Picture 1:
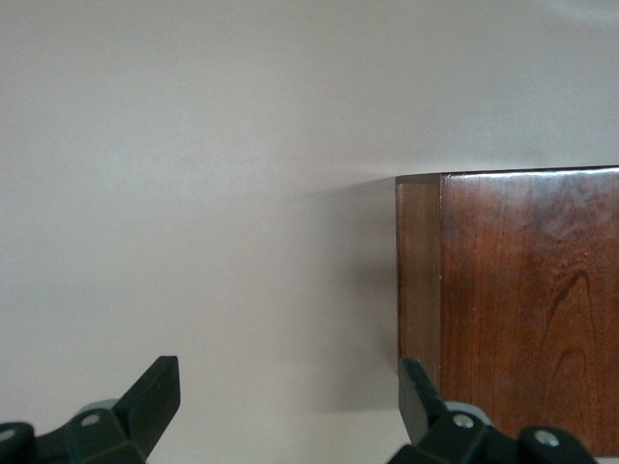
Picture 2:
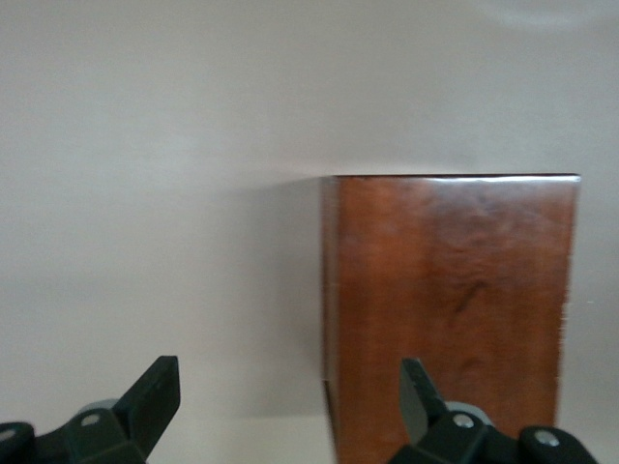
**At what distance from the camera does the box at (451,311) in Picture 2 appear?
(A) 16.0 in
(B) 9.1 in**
(A) 16.0 in

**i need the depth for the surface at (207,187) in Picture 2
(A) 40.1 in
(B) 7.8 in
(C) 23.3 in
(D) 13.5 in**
(C) 23.3 in

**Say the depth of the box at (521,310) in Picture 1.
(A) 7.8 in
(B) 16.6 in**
(B) 16.6 in

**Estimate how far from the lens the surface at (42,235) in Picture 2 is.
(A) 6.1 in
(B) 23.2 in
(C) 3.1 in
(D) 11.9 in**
(B) 23.2 in

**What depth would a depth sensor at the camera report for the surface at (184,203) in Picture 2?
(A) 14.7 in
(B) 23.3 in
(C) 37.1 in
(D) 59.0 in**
(B) 23.3 in

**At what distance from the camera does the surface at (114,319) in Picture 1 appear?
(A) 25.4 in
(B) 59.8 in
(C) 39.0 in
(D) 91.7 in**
(A) 25.4 in

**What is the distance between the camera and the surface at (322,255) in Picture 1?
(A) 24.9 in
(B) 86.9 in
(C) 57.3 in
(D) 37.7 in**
(A) 24.9 in

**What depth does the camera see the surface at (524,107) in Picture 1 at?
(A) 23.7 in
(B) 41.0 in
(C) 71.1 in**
(A) 23.7 in

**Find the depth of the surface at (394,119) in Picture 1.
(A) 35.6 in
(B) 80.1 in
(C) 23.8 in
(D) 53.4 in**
(C) 23.8 in

